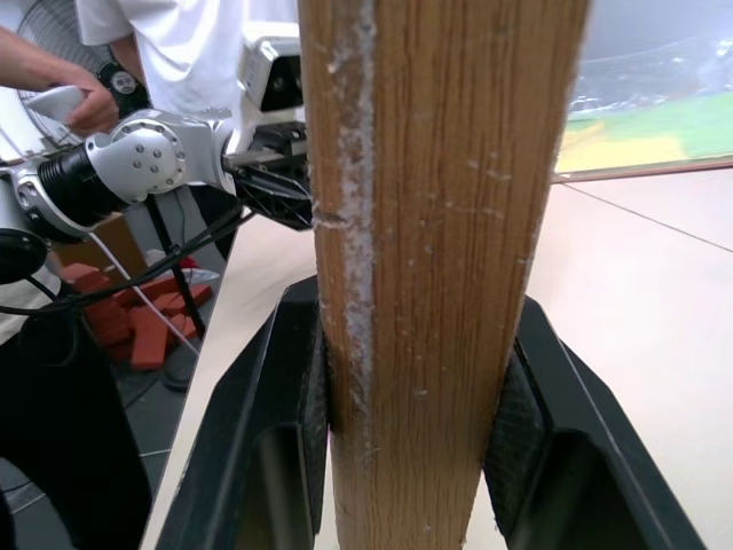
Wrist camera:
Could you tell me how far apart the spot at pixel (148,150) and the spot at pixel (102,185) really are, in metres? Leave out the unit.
0.044
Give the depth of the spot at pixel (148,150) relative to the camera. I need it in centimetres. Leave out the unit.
32.0
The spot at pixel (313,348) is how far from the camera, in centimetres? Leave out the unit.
6.5
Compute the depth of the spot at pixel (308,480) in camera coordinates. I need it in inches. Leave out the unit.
2.4
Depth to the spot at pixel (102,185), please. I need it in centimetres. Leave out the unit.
32.6
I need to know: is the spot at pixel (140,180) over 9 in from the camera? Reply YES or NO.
YES.
